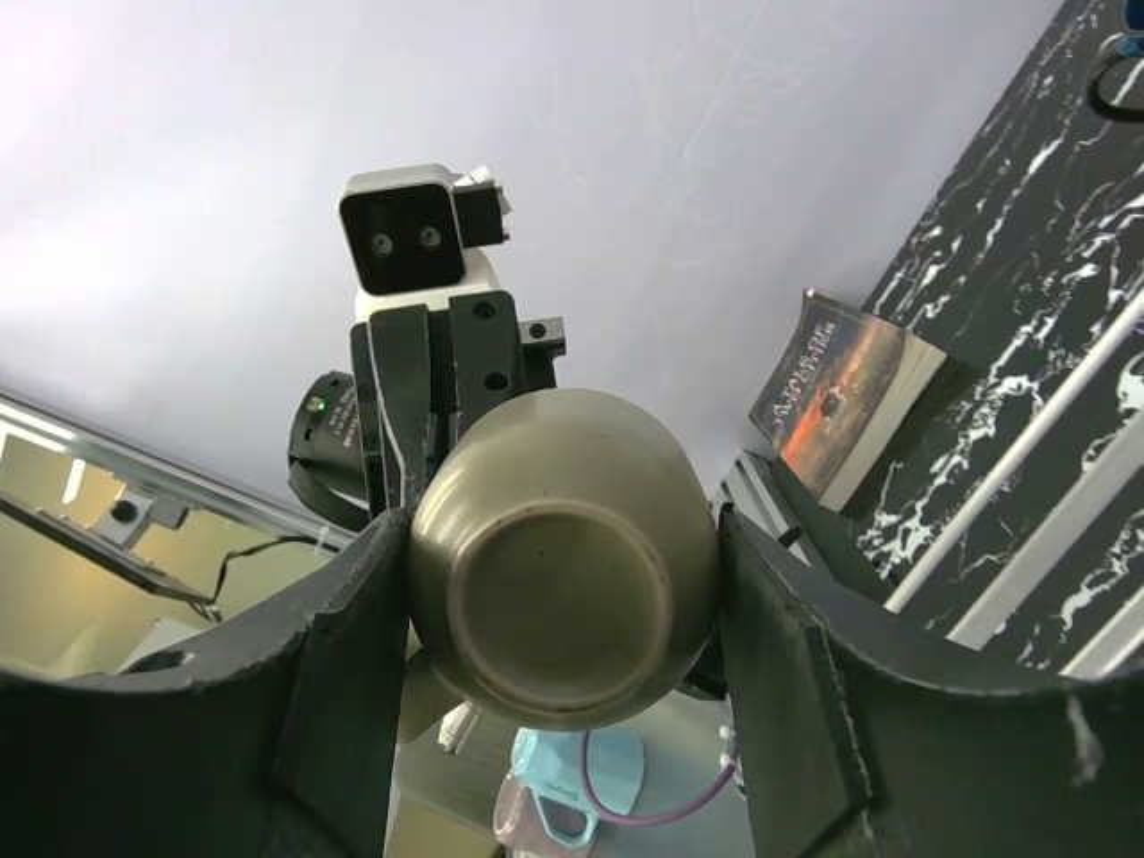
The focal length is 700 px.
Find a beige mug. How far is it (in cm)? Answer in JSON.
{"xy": [565, 546], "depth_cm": 11.2}
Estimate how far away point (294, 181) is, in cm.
65.7
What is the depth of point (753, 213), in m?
0.671
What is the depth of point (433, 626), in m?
0.087
